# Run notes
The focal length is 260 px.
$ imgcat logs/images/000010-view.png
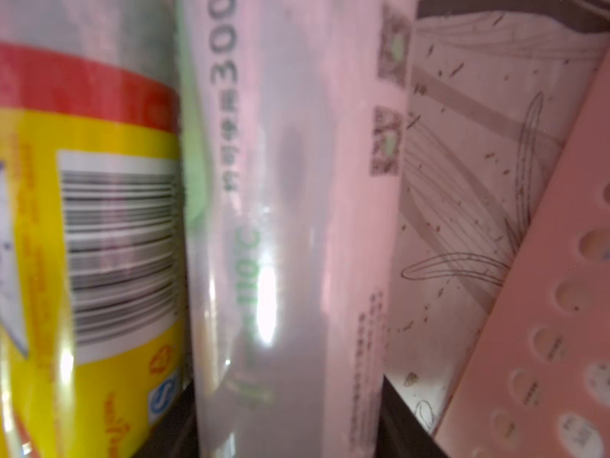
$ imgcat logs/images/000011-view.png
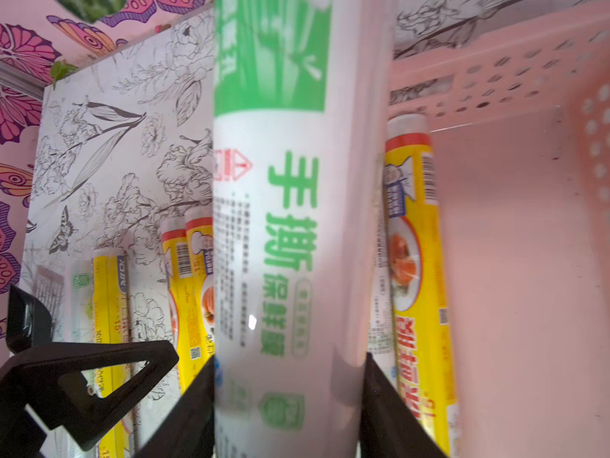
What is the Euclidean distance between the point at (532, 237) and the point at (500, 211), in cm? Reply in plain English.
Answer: Going straight from the point at (532, 237) to the point at (500, 211) covers 2.8 centimetres.
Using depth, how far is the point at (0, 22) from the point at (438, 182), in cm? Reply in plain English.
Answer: A string stretched from the point at (0, 22) to the point at (438, 182) would measure 76.2 centimetres.
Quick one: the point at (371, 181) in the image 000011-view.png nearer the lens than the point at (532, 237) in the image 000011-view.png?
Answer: yes
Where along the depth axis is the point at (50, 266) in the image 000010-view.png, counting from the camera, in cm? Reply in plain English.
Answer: Measured from the camera, the point at (50, 266) in the image 000010-view.png is 4.4 centimetres away.
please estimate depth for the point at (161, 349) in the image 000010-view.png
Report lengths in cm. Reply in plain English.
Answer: The distance from the camera to the point at (161, 349) in the image 000010-view.png is 6.1 centimetres.
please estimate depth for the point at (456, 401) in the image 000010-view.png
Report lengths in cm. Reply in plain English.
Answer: From the lens, the point at (456, 401) in the image 000010-view.png is about 10.4 centimetres away.
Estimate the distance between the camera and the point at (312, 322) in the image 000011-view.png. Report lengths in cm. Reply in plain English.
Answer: The distance between the lens and the point at (312, 322) in the image 000011-view.png is 6.1 centimetres.
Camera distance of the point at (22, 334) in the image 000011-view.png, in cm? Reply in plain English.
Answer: As far as I can tell, the point at (22, 334) in the image 000011-view.png is 42.0 centimetres from the camera.
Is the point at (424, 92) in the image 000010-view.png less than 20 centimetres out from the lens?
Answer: yes
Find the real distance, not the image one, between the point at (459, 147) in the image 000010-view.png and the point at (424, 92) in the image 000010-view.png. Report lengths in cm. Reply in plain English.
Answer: A string stretched from the point at (459, 147) in the image 000010-view.png to the point at (424, 92) in the image 000010-view.png would measure 2.1 centimetres.
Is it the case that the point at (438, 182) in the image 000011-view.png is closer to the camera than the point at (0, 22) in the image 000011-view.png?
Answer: yes
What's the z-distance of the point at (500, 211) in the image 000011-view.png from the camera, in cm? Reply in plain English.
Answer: The image puts the point at (500, 211) in the image 000011-view.png at a depth of 22.2 centimetres.
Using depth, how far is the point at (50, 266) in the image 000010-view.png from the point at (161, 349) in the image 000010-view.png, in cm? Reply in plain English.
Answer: The distance separating the point at (50, 266) in the image 000010-view.png and the point at (161, 349) in the image 000010-view.png is roughly 2.9 centimetres.
